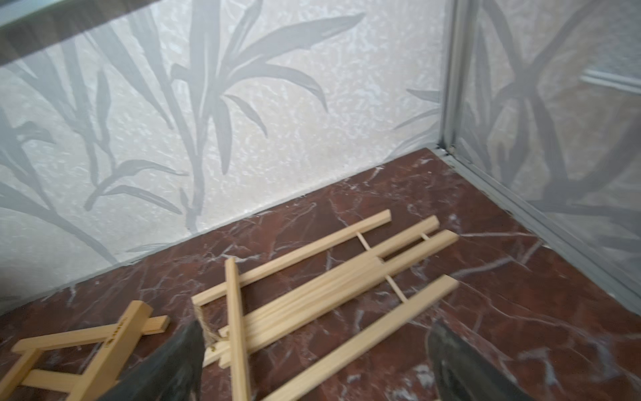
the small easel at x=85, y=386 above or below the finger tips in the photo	Below.
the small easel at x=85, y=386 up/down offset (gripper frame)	Down 9.0 in.
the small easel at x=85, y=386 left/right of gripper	Left.
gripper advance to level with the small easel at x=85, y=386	3.5 in.
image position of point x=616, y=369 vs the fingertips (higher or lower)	Lower.
